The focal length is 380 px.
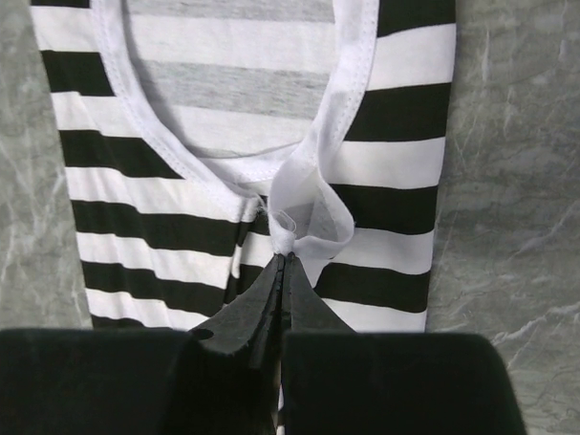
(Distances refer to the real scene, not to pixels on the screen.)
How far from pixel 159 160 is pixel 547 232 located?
0.18 meters

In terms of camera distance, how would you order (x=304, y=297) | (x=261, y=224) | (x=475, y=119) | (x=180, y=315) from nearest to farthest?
(x=304, y=297), (x=475, y=119), (x=261, y=224), (x=180, y=315)

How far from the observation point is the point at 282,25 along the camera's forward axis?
0.508 ft

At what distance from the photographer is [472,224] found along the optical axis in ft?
0.52

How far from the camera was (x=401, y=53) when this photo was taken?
0.14 metres

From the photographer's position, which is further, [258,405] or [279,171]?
[279,171]

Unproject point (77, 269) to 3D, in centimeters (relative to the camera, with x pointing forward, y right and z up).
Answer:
(24.3, -13.6, -3.3)

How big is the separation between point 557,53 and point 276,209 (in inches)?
4.75

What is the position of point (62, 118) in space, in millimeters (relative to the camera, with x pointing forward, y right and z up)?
(201, -121, 53)

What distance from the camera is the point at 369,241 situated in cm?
16.8

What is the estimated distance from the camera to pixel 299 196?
16.9 cm

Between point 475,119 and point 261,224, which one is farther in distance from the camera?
point 261,224

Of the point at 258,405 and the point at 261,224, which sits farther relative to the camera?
the point at 261,224

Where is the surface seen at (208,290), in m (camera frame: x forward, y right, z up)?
(0.206, -0.044, -0.040)

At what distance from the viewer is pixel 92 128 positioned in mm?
198

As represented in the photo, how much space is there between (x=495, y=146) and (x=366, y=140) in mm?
50

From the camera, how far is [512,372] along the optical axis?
6.78 inches

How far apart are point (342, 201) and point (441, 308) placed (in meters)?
0.07

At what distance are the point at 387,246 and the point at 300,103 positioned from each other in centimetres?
7.3

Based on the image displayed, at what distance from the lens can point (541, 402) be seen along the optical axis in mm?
172

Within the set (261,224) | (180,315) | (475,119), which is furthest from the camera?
(180,315)

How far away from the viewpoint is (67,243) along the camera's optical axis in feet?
0.78
